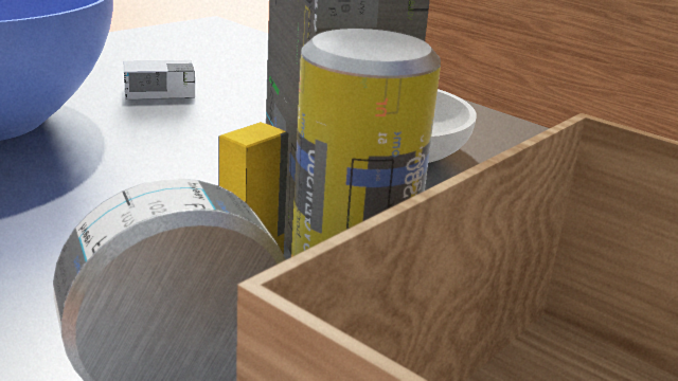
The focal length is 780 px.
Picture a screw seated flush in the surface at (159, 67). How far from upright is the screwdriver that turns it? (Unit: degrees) Approx. 2°
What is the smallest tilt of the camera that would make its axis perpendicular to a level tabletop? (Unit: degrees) Approx. 64°
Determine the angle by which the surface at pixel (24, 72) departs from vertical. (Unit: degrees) Approx. 21°
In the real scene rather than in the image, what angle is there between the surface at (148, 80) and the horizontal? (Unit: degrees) Approx. 90°
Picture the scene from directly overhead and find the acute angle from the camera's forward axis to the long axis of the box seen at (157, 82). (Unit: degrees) Approx. 73°
